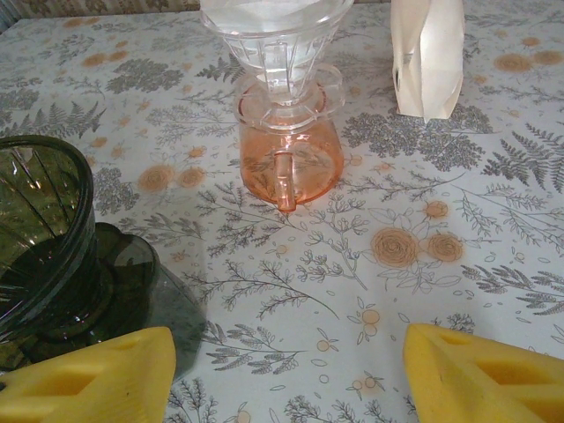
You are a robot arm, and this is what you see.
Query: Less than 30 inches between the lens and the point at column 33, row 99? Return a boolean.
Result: True
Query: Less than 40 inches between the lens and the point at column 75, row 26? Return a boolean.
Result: True
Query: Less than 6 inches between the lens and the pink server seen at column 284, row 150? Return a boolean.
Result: False
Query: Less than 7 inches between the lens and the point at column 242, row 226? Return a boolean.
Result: False
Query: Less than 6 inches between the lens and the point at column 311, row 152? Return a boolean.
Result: False
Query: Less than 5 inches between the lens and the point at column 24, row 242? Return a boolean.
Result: False
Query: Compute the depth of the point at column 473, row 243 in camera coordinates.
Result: 11 inches.
